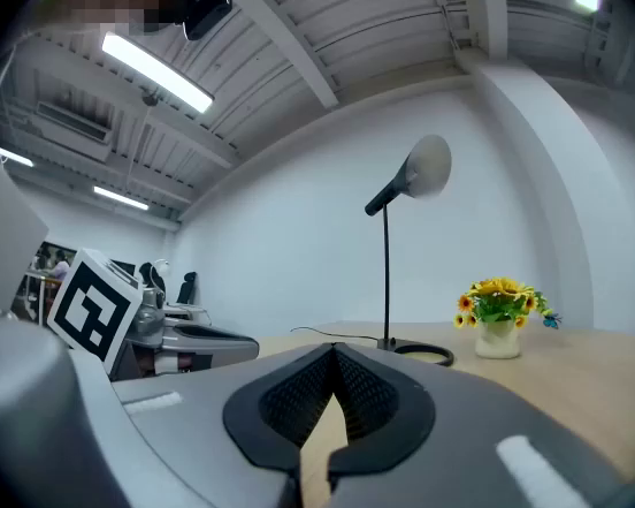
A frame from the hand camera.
[INFO] shallower of the spot at [473, 363] and the spot at [452, 181]: The spot at [473, 363].
[INFO] farthest of the spot at [364, 308] and the spot at [414, 153]: The spot at [364, 308].
[INFO] depth at the spot at [173, 267]: 3602 mm.
[INFO] z offset the spot at [308, 202] from the spot at [436, 219]: 622 mm.
[INFO] range the spot at [473, 363] to the spot at [452, 181]: 1033 mm.
